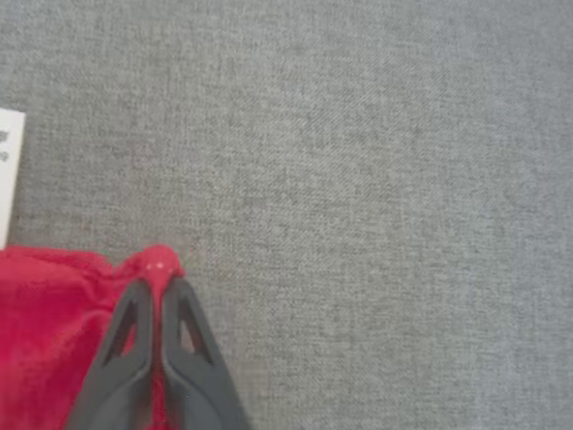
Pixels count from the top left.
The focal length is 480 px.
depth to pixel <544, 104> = 18.1 cm
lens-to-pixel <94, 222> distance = 11.1 cm
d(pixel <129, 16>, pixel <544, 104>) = 13.6 cm
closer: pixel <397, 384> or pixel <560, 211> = Pixel <397, 384>
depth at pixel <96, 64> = 12.3 cm
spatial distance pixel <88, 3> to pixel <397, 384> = 13.2 cm
